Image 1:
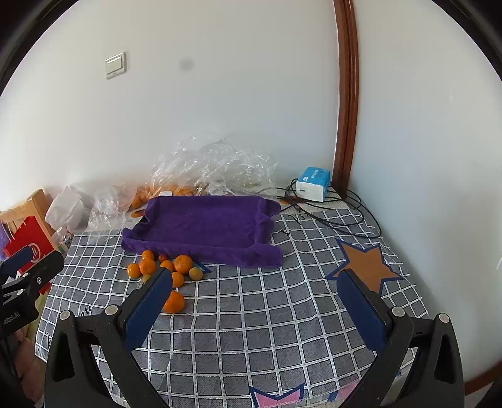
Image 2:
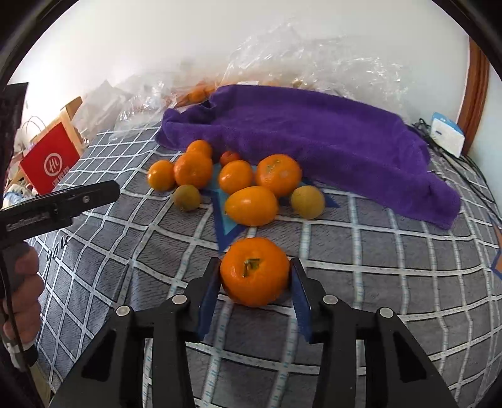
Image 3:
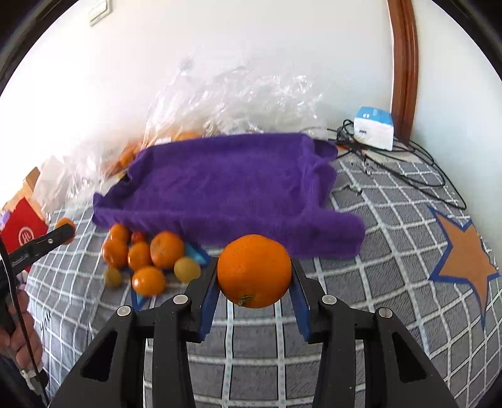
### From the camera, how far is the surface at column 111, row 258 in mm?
182 mm

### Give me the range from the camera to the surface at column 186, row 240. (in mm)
214 mm

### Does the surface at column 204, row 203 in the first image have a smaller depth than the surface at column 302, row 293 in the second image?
no

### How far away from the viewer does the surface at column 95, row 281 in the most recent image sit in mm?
183 mm

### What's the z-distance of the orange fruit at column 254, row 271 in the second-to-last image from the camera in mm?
91 mm

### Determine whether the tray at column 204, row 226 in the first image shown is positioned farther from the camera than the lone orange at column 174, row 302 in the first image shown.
yes

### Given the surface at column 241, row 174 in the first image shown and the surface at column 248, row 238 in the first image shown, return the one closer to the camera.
the surface at column 248, row 238 in the first image shown

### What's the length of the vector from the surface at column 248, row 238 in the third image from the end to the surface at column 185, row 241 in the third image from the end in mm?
156 mm

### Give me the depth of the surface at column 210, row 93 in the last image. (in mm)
373 mm

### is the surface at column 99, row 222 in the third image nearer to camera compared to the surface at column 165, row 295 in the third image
no

